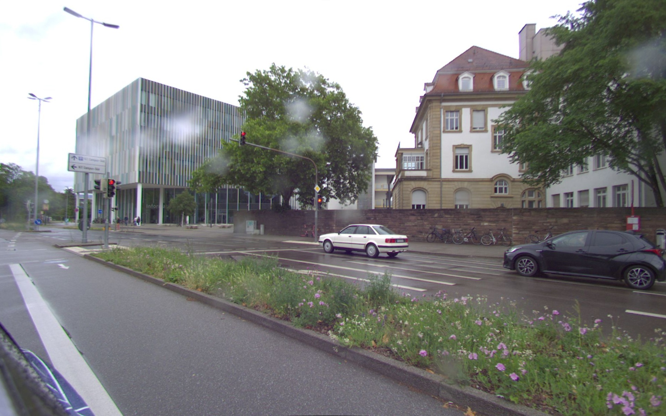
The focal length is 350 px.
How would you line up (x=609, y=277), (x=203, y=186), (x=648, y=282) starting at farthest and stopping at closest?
(x=203, y=186)
(x=609, y=277)
(x=648, y=282)

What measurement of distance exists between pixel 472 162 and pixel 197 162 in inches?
2292

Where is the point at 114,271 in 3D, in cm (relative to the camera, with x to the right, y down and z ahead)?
(-571, 170, 926)

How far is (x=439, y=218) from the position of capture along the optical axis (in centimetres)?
2328

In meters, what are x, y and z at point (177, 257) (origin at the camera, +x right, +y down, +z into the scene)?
(-4.89, 1.61, 11.24)

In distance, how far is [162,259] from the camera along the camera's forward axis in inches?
393

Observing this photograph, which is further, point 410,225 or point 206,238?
point 206,238

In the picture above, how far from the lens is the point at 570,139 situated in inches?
651

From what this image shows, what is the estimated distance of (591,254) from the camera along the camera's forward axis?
9.29m

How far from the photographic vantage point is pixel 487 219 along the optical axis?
21.5 m

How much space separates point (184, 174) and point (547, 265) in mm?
73507

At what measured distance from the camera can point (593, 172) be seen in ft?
94.1

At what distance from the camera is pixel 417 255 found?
704 inches

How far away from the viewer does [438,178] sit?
38292 mm

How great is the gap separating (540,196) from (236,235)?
32554mm

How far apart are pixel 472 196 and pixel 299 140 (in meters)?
21.4

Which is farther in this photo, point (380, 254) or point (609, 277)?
point (380, 254)

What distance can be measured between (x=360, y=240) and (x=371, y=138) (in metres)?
18.8

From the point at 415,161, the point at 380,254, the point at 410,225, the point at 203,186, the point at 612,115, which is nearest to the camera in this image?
the point at 380,254

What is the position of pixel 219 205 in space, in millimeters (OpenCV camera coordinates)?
(-24025, -254, 76635)

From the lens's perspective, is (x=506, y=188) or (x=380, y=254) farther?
(x=506, y=188)

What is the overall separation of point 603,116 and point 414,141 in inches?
1482

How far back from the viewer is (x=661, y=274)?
8.46m
